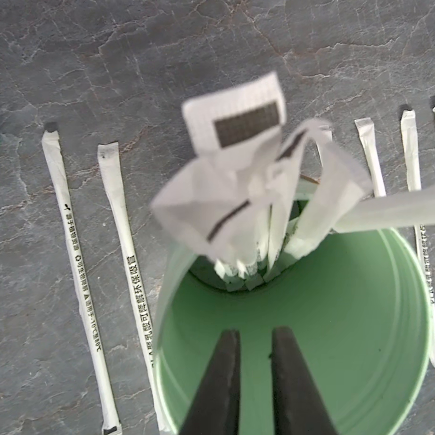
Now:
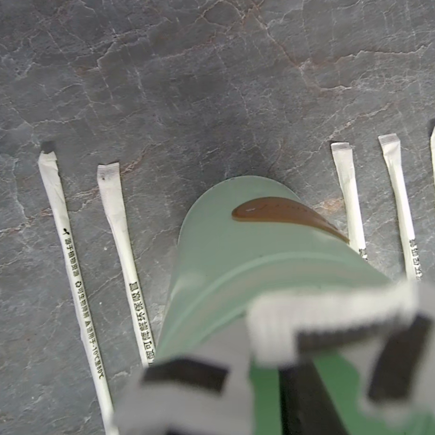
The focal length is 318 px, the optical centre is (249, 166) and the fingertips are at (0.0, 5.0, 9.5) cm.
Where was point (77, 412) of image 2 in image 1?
[75, 387]
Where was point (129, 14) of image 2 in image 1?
[128, 7]
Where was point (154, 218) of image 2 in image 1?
[150, 196]
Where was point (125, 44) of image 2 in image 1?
[125, 33]
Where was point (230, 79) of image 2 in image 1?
[220, 66]
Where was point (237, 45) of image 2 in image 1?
[227, 36]
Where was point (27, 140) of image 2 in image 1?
[31, 121]
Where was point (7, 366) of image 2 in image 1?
[5, 342]
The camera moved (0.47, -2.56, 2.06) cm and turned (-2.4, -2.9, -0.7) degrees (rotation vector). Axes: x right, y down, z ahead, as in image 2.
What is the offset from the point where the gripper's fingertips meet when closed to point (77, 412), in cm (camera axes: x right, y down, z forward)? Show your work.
Match in image 1: (75, 387)
Lens distortion: small
With the camera's turn undone = (75, 387) rotated by (2.4, 2.9, 0.7) degrees = (97, 361)
Shift in y = 361 − 412 = -51 px
Pixels from centre = 361 − 166 = 195 px
Depth = (focal length × move down − pixels from centre × move ahead) / shift = (318 × (-2.56) − 195 × 2.06) / (-51) = (-814.08 − 401.7) / (-51) = -1215.78 / (-51) = 23.8 cm
Right of the camera ≈ -12.8 cm
Down from the camera ≈ 17.2 cm
Offset = (right, down, depth) − fingertips = (-12.8, 17.2, 23.8) − (0.0, 5.0, 9.5) = (-12.8, 12.2, 14.3) cm
Between the fingers? no
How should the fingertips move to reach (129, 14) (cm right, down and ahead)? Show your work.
Match in image 1: (128, 7)
Lens distortion: small
With the camera's turn undone = (128, 7) rotated by (2.4, 2.9, 0.7) degrees = (146, -8)
Shift in y = -8 − 14 = -22 px
Pixels from centre = -8 − 166 = -174 px
Depth = (focal length × move down − pixels from centre × move ahead) / shift = (318 × (-2.56) − (-174) × 2.06) / (-22) = (-814.08 − (-358.44)) / (-22) = -455.64 / (-22) = 20.7 cm
Right of the camera ≈ -7.8 cm
Down from the camera ≈ -9.3 cm
Offset = (right, down, depth) − fingertips = (-7.8, -9.3, 20.7) − (0.0, 5.0, 9.5) = (-7.8, -14.3, 11.2) cm
Between the fingers? no
